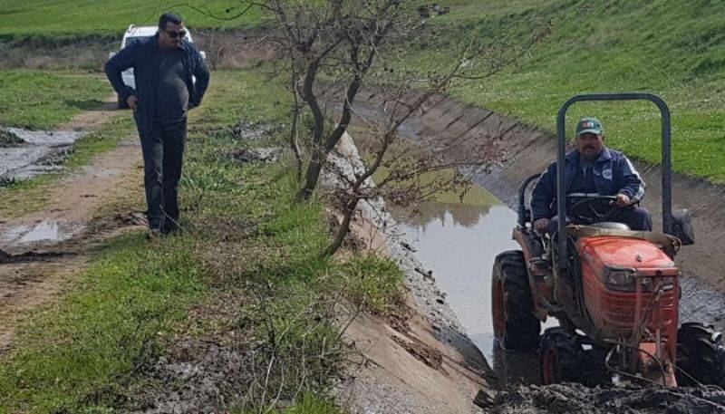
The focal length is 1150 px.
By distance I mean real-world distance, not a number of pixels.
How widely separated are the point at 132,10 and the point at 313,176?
155ft

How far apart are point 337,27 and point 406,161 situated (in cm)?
168

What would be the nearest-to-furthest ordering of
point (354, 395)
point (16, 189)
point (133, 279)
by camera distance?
point (354, 395) < point (133, 279) < point (16, 189)

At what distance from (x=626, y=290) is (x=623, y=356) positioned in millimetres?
446

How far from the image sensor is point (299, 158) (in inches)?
525

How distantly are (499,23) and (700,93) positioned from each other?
16.6 meters

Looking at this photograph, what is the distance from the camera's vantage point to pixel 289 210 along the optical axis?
11656 mm

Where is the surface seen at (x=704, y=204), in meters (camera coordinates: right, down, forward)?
(4.05, -0.03, 13.62)

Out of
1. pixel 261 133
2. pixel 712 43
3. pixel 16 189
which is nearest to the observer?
pixel 16 189

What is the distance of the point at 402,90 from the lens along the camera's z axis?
993 cm

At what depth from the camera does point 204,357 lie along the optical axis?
6977 mm

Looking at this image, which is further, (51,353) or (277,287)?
(277,287)

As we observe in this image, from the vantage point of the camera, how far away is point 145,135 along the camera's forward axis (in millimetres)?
10141

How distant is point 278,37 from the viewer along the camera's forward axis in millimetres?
11781

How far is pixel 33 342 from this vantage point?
23.8 ft

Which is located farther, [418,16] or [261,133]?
[261,133]

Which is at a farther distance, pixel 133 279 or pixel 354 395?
pixel 133 279

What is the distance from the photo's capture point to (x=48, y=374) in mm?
6578

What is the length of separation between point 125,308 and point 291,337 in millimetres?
1388

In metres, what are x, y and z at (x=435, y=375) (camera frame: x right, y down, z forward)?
(0.56, 1.30, 8.87)

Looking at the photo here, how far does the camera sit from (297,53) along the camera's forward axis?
39.7ft

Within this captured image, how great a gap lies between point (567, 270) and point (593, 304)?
0.56 meters

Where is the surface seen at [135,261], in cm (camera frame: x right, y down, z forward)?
(-186, 44, 941)
